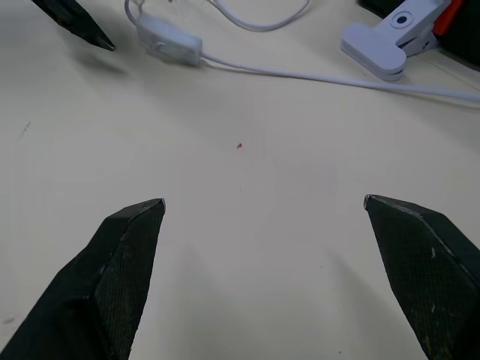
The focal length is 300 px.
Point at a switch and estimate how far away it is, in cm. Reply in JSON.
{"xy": [173, 46], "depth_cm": 25.7}
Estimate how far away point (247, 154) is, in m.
0.217
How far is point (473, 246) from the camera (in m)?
0.064
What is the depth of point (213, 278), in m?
0.143
